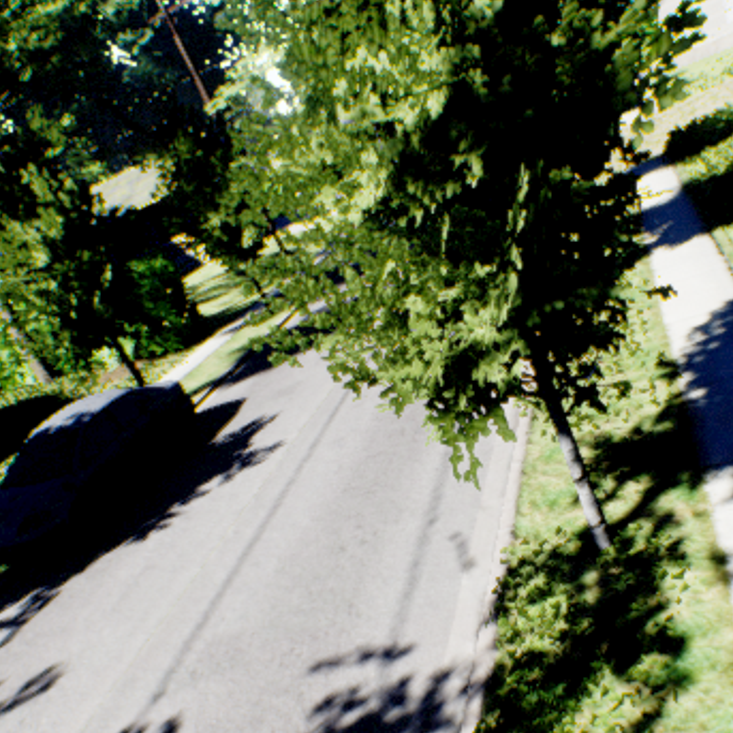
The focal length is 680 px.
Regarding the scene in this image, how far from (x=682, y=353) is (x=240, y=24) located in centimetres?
664

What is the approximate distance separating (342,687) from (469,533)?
219 centimetres

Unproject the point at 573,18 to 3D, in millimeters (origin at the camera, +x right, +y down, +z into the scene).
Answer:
(1086, -1751, 3683)

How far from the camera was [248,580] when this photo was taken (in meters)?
8.45

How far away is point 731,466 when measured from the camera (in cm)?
614

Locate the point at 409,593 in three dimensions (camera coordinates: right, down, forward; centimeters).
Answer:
(45, 235, 678)

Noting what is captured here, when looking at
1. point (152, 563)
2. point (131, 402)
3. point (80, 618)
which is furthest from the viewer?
point (131, 402)

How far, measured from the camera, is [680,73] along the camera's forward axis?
41.5 m

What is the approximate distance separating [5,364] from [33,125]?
13670mm

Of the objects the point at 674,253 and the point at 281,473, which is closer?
the point at 281,473

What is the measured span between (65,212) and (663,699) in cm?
1526

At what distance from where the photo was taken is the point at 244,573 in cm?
865

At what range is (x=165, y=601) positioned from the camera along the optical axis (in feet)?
29.1

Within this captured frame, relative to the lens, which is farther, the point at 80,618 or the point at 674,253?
the point at 674,253

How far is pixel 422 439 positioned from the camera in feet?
33.0

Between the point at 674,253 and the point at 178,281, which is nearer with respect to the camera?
the point at 674,253

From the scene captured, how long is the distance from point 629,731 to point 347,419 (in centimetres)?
841

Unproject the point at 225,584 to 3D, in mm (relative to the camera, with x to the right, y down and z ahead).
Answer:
(-1740, 2781, 8609)

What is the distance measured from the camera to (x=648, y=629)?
480cm

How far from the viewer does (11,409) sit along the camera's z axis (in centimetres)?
2388

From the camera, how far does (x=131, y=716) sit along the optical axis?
692 cm

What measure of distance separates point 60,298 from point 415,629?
12.5 metres

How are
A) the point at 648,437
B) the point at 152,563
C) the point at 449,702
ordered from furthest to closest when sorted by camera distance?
the point at 152,563, the point at 648,437, the point at 449,702
